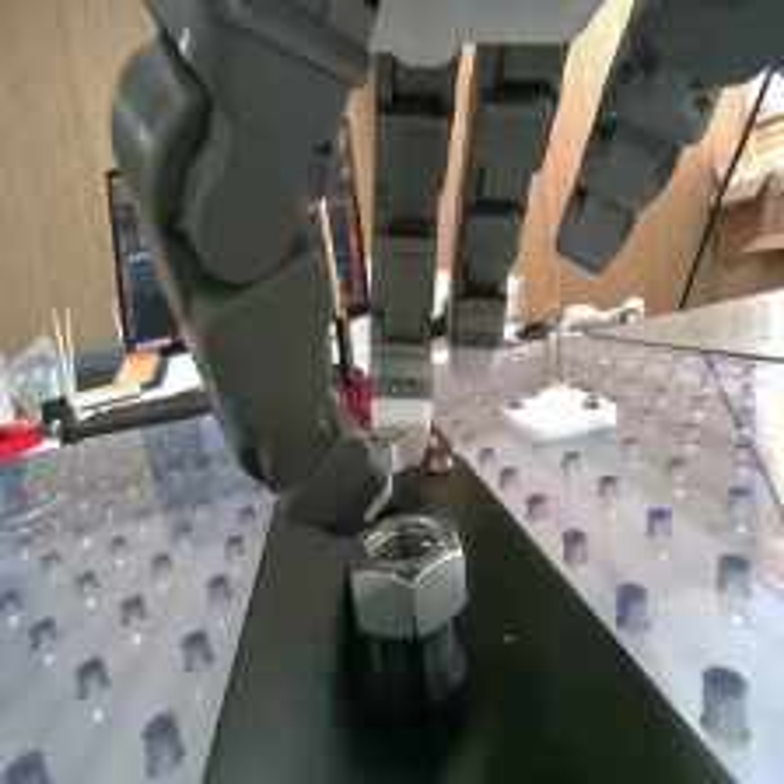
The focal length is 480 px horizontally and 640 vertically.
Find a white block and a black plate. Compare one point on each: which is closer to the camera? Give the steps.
White block: at (561, 411), depth ~ 20.7 cm
Black plate: at (523, 684), depth ~ 7.7 cm
Compare the depths: 7.7 < 20.7
Answer: black plate
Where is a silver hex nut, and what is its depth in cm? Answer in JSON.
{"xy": [407, 579], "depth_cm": 7.4}
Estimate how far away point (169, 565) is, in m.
0.16
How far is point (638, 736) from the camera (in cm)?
6.6
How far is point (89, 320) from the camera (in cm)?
251.6
